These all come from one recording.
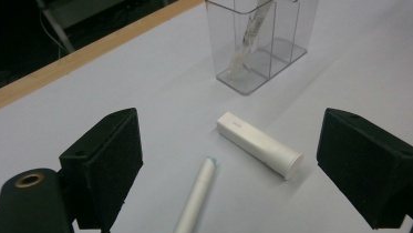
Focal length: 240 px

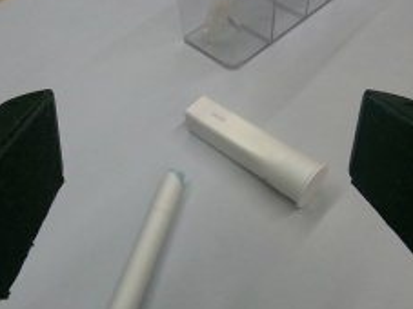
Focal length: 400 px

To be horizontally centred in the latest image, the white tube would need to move left.
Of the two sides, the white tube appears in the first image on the right.
